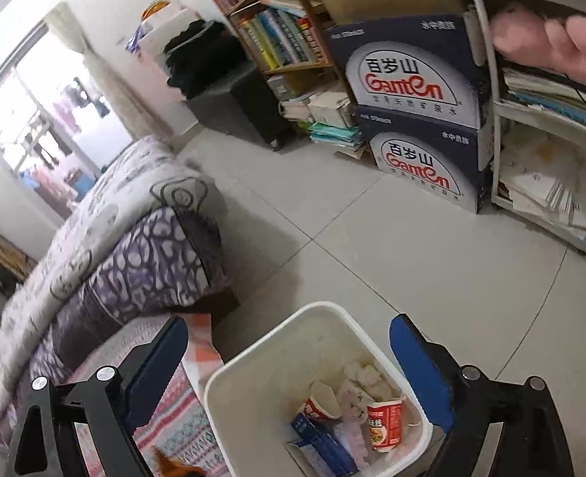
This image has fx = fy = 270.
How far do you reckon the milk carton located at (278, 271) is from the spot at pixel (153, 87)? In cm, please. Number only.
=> not in the image
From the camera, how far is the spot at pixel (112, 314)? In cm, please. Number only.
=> 50.7
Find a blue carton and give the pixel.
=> (323, 445)
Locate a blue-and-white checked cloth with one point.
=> blue-and-white checked cloth not visible
